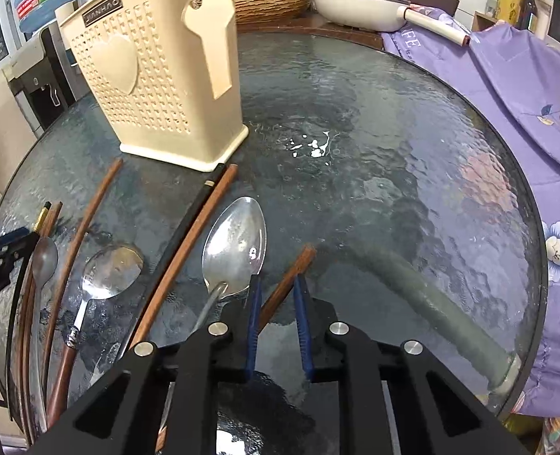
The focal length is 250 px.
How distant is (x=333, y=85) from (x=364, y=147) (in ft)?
0.424

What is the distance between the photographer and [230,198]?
0.562 ft

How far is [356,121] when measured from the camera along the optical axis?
0.222 metres

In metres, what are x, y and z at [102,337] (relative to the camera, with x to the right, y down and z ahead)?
(-0.114, 0.072, 0.116)

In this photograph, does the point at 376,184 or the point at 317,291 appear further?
the point at 376,184

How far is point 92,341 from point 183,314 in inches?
2.90

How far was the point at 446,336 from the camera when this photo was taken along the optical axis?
0.112 meters

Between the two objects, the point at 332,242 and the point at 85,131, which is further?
the point at 85,131

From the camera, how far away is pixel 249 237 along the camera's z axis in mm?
140

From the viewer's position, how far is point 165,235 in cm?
15.7

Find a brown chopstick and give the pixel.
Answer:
[290, 276]

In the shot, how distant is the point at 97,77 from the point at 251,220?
177mm

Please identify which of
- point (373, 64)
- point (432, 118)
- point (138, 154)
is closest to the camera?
point (138, 154)

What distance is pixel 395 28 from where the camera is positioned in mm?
441

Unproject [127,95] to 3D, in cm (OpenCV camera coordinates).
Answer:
(-11.6, -10.0, 14.1)

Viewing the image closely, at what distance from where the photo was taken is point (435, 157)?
193mm

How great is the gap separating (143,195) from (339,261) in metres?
0.157

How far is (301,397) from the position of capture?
0.102 metres
